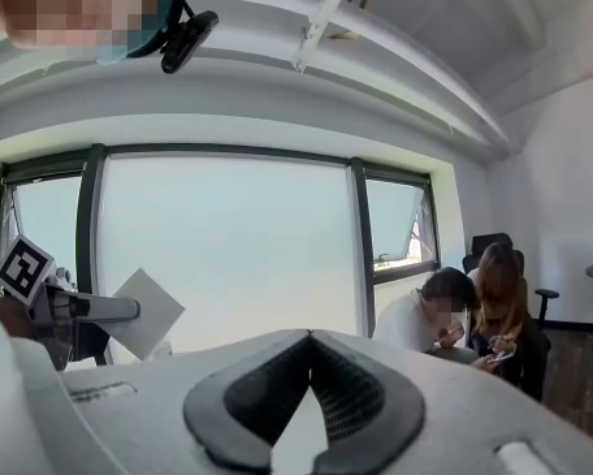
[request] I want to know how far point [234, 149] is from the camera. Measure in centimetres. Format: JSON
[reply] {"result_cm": 107.2}
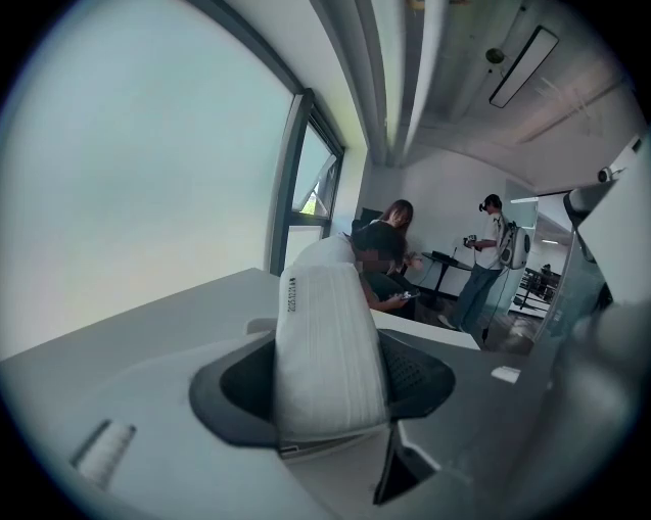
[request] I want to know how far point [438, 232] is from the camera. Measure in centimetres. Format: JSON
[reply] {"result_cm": 209.8}
